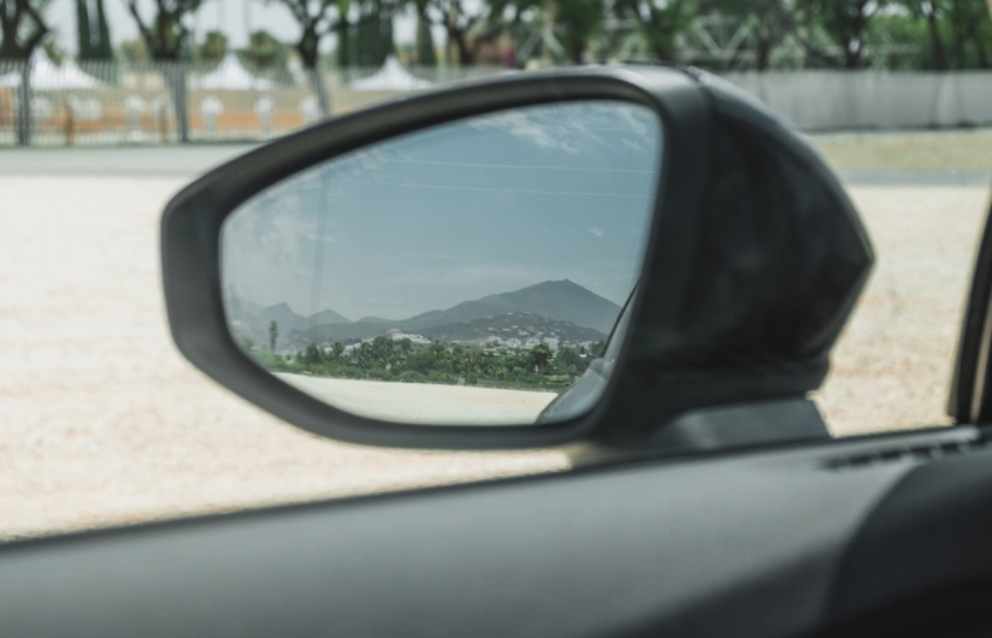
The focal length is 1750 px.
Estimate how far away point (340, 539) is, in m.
0.56
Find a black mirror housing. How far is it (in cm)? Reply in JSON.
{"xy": [695, 288], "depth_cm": 65.4}
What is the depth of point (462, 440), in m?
0.64
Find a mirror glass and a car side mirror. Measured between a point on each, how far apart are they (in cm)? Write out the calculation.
Mirror glass: pixel (451, 267), depth ≈ 62.3 cm
Car side mirror: pixel (525, 265), depth ≈ 62.4 cm
Offset in the image plane ≈ 2.6 cm
Depth offset = 62.4 − 62.3 = 0.1 cm
Total distance = √(offset in the image plane² + depth offset²) = √(2.6² + 0.1²) = 2.6 cm
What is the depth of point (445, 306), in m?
0.62
